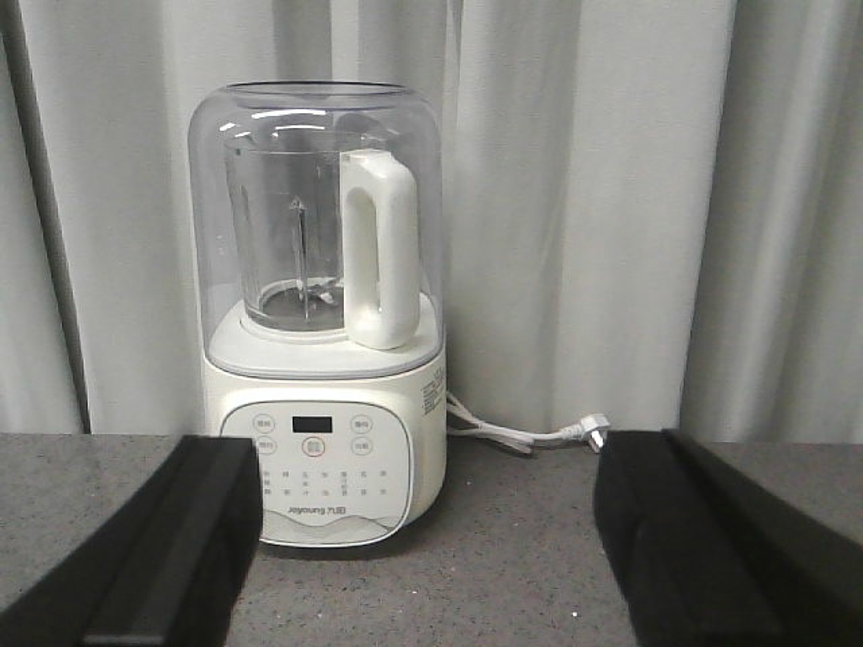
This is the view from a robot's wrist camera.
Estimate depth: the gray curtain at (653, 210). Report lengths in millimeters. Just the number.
649
